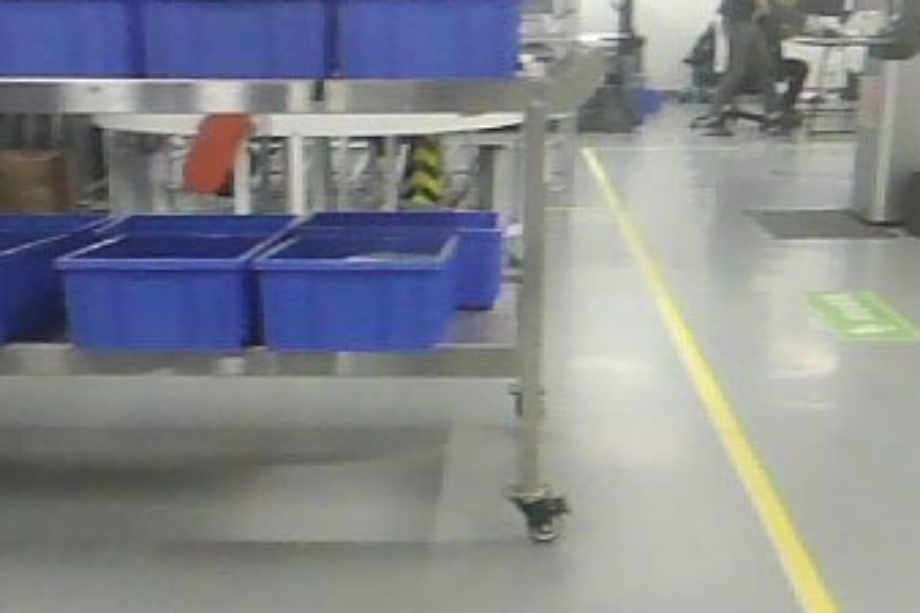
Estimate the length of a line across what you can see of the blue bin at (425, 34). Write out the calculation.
Actual size ~ 33.3 cm
Endpoints: (336, 34), (518, 34)
Size in the image = 518 - 336 = 182 px
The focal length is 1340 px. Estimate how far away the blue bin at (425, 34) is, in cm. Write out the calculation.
Depth = focal length * actual size / size in the image = 1340 * 33.3 / 182 = 245.2 cm
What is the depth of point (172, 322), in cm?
248.9
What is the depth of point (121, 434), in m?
3.30
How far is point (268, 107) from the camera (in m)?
2.44
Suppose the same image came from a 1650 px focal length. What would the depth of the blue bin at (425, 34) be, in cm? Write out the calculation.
Depth = focal length * actual size / size in the image = 1650 * 33.3 / 182 = 301.9 cm
